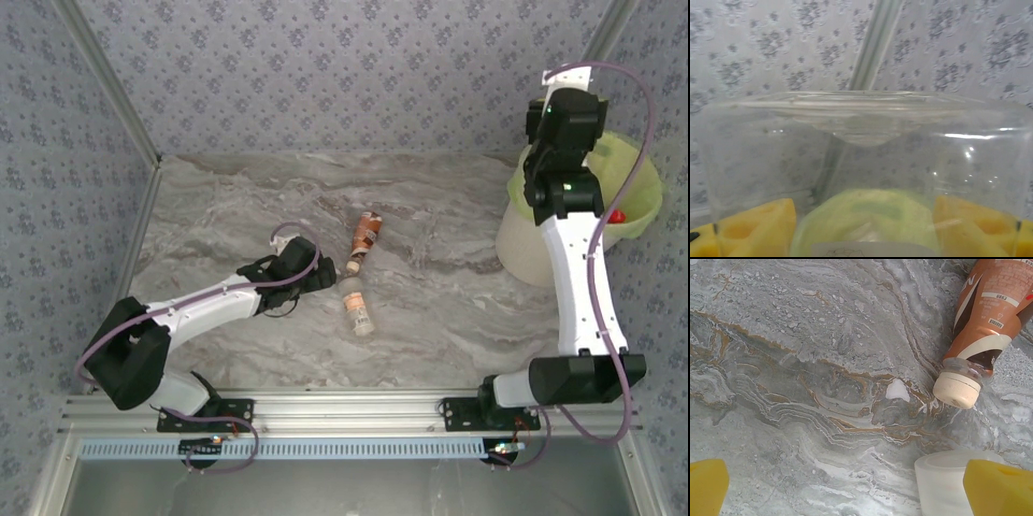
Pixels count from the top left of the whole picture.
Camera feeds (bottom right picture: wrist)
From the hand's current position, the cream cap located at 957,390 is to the right.
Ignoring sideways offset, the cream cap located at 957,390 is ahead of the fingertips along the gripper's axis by 8.7 centimeters.
